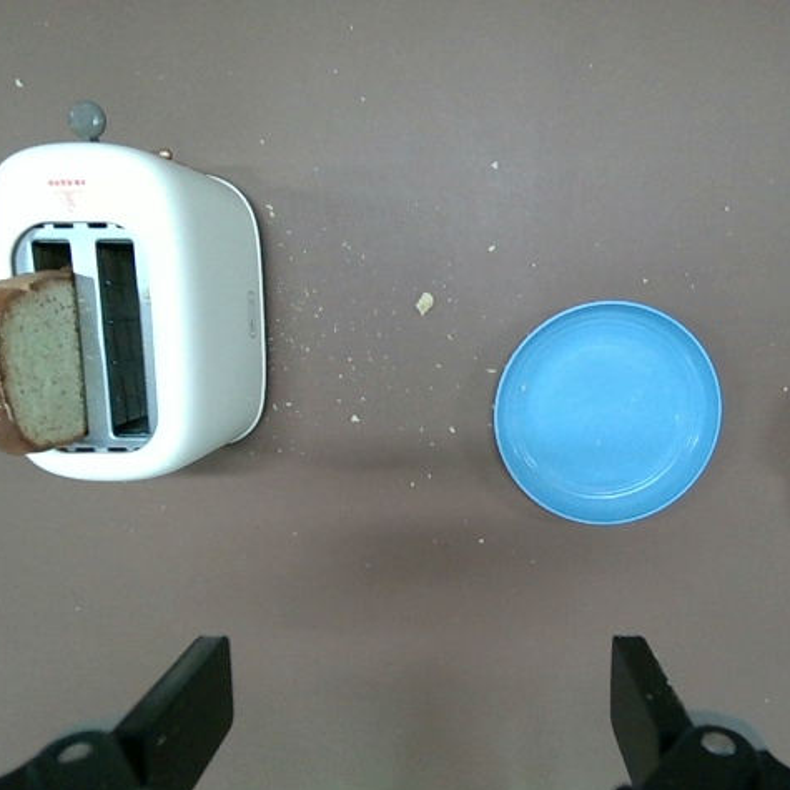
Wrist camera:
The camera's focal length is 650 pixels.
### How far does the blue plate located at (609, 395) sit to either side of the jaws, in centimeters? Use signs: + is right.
+13.9

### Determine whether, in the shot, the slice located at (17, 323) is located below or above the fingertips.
above

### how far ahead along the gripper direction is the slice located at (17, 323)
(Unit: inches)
8.1

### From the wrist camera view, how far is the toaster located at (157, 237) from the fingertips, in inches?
13.7

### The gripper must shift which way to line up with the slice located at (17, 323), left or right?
left

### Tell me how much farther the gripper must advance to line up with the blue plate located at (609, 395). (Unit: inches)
16.4

